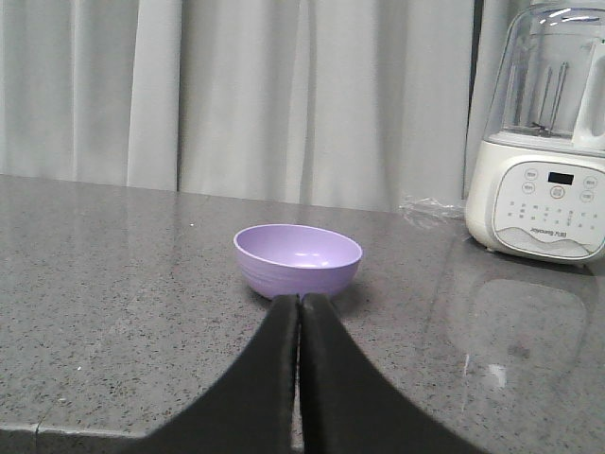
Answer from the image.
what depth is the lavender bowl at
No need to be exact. 0.42 meters.
